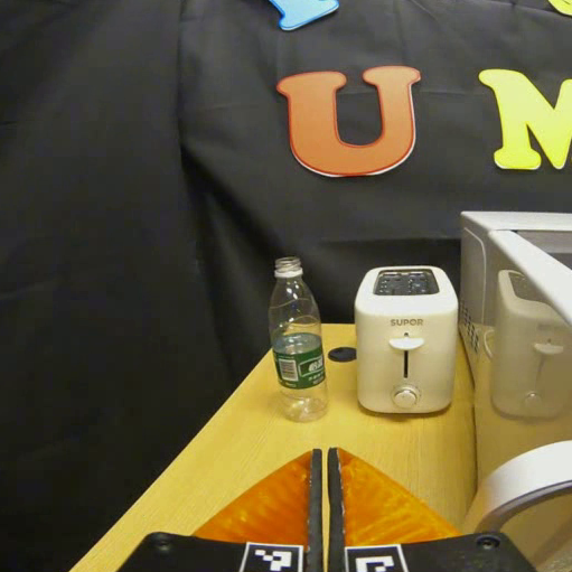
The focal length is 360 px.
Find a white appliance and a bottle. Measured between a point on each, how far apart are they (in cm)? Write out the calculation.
White appliance: pixel (406, 300), depth ≈ 38.4 cm
Bottle: pixel (297, 343), depth ≈ 38.2 cm
Difference across the image ≈ 13.0 cm
Depth difference = 38.4 − 38.2 = 0.2 cm
Total distance = √(difference across the image² + depth difference²) = √(13.0² + 0.2²) = 13.0 cm
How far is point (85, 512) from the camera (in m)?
0.491
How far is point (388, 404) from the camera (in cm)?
40.7
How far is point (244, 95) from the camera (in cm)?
66.1
